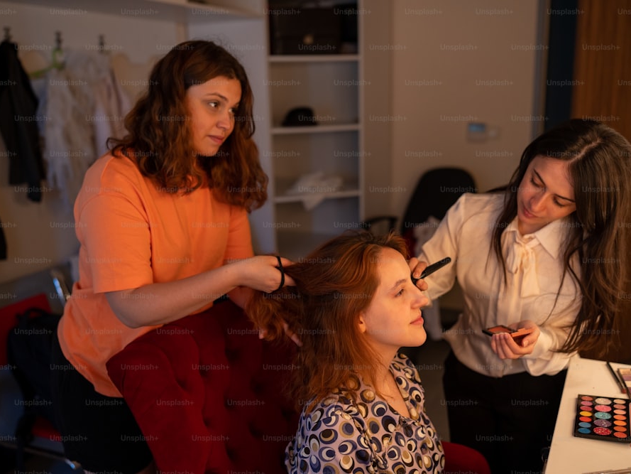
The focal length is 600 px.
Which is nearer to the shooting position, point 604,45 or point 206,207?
point 206,207

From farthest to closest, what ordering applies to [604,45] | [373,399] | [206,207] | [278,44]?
[278,44], [604,45], [206,207], [373,399]

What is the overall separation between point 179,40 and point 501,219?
91.0 inches

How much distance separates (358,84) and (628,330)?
2025 mm

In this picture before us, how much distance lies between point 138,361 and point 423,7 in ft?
9.81

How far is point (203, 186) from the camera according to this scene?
5.25 feet

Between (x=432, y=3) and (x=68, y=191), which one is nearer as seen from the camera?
(x=68, y=191)

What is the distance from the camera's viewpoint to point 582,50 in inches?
105

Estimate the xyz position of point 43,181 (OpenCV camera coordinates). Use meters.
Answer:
(-1.22, -0.25, 2.67)

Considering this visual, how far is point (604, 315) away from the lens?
4.88ft

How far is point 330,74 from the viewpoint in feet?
11.8

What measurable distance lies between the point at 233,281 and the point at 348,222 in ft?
8.24

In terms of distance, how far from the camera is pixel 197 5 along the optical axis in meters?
2.70

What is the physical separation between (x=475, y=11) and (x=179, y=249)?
8.76 feet

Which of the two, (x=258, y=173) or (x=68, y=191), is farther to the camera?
(x=68, y=191)

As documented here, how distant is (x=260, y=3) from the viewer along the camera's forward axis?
9.97ft

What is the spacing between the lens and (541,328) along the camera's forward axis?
1504 mm

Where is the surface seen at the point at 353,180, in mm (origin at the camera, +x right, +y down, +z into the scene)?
(233, -347, 3685)

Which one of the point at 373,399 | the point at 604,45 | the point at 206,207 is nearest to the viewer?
the point at 373,399

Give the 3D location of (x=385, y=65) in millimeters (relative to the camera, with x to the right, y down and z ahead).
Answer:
(418, -1021, 3536)

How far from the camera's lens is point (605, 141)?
1.40 meters

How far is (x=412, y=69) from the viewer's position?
3.60 meters

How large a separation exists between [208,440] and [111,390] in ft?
1.03
